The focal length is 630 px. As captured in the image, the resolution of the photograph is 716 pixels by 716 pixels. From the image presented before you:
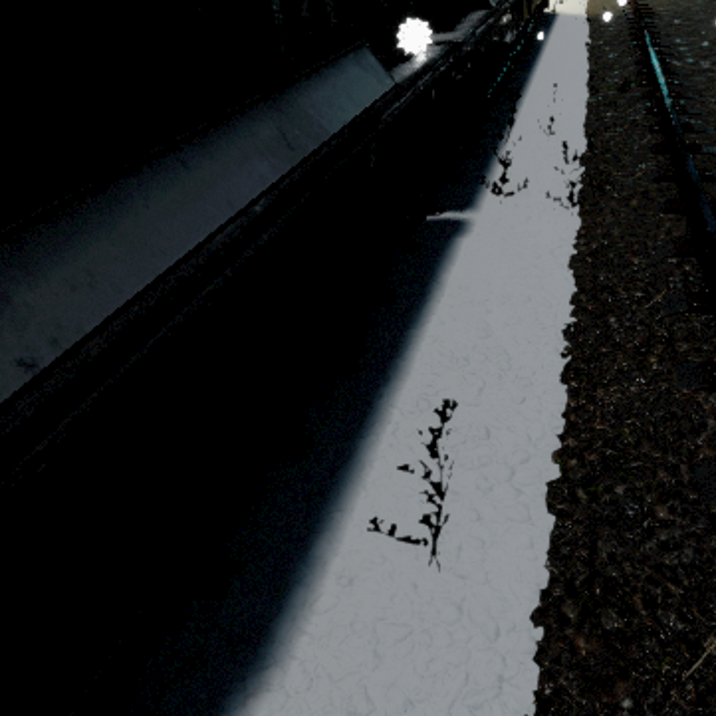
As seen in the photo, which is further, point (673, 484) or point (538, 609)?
point (673, 484)

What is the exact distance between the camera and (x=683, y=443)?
288cm

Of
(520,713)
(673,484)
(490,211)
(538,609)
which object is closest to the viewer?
(520,713)

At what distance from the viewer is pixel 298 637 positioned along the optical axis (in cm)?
243

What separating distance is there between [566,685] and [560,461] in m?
1.01

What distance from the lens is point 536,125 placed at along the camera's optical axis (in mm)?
7054

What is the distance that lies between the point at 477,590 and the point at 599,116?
6.60m

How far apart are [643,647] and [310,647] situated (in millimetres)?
1130

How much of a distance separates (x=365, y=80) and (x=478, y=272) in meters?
1.78

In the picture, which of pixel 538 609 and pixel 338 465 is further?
pixel 338 465

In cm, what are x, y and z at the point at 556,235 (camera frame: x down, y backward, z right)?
(-98, -482, 157)

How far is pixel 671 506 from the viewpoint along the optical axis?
8.68ft

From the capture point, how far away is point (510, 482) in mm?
2945

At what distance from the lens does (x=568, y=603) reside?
2473mm

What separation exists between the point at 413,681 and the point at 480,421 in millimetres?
1278

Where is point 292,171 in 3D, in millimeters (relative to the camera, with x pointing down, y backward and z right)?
(-687, -2258, -235)

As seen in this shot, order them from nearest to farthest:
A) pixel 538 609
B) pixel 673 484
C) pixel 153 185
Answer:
1. pixel 153 185
2. pixel 538 609
3. pixel 673 484

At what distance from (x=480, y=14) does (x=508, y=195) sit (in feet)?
6.27

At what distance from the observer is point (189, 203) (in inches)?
71.9

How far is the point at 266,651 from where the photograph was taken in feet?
7.88

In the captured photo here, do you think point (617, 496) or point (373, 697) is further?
point (617, 496)

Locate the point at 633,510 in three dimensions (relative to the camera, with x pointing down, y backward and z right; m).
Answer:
(0.61, -2.69, 1.15)

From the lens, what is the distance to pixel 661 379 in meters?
3.25
